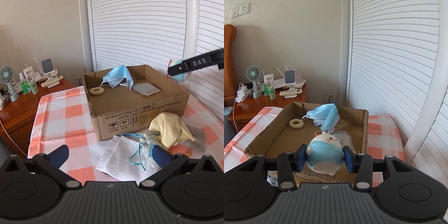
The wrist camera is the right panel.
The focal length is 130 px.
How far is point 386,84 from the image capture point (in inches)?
20.03

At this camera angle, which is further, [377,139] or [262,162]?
[377,139]

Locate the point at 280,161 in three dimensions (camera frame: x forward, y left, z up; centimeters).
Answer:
(7.7, 3.7, -3.4)

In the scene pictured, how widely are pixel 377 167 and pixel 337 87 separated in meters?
1.018

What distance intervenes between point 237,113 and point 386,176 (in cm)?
78.1

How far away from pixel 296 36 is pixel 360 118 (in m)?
0.763

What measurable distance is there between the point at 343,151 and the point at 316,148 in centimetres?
2.9

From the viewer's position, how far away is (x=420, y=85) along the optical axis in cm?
32.2

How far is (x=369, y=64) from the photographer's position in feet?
2.080

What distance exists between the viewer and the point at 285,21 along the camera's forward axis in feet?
2.280

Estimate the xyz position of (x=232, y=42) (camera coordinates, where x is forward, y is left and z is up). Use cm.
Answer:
(62.9, 76.8, 55.8)

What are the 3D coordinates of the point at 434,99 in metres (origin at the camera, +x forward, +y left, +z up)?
(0.237, -0.236, 0.033)

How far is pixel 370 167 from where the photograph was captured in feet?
0.245

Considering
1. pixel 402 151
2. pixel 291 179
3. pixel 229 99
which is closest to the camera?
pixel 291 179

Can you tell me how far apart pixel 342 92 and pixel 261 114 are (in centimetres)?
73.7

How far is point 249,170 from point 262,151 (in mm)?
259

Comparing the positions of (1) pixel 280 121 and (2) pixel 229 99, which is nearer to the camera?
(1) pixel 280 121

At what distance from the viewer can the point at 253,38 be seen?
2.238 ft

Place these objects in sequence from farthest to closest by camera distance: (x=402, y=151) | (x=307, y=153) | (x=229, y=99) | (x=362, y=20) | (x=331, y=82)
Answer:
(x=331, y=82), (x=229, y=99), (x=362, y=20), (x=402, y=151), (x=307, y=153)

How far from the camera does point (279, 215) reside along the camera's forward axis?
0.104ft

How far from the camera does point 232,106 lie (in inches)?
26.50

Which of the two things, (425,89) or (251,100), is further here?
(251,100)

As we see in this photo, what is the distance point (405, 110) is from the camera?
1.326 feet
